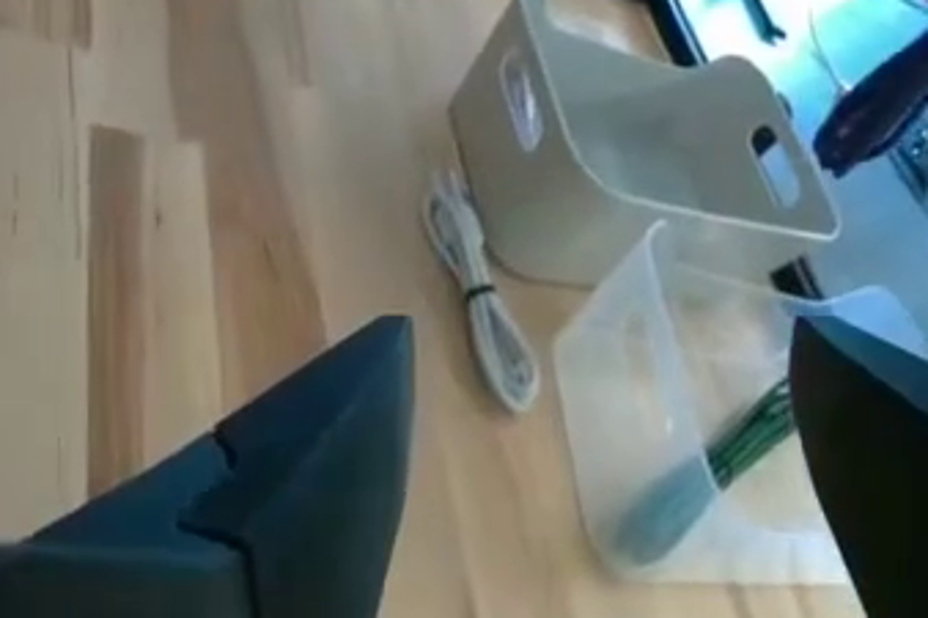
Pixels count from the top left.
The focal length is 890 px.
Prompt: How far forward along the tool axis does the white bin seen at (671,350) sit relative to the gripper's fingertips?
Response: Approximately 20.9 cm.

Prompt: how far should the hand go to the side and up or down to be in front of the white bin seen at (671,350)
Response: Adjust 4.3 cm right and 12.4 cm down.

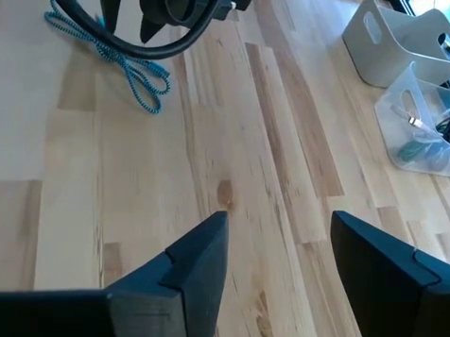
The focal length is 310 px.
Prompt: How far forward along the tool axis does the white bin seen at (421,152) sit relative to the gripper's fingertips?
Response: Approximately 29.3 cm.

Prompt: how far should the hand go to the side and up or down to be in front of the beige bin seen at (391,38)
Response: Adjust 18.4 cm right and 7.9 cm up.

